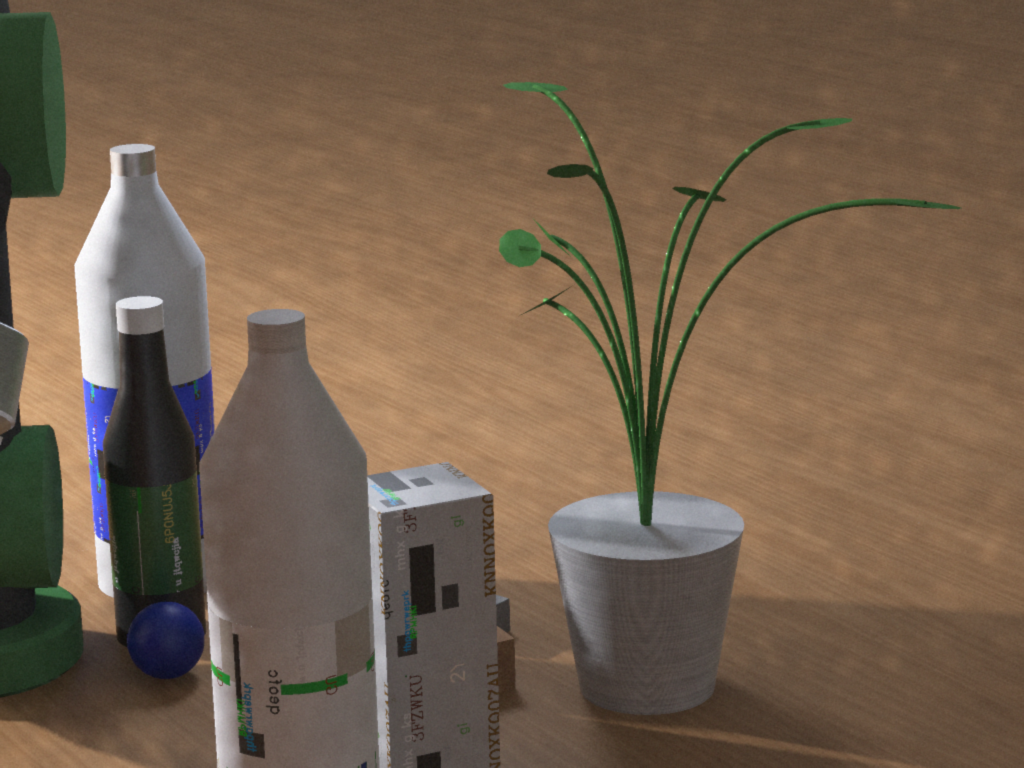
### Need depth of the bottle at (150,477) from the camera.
Roughly 1.69 m

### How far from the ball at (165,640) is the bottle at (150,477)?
Roughly 0.11 m

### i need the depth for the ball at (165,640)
Roughly 1.66 m

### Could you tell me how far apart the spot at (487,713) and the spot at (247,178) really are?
Roughly 1.67 m

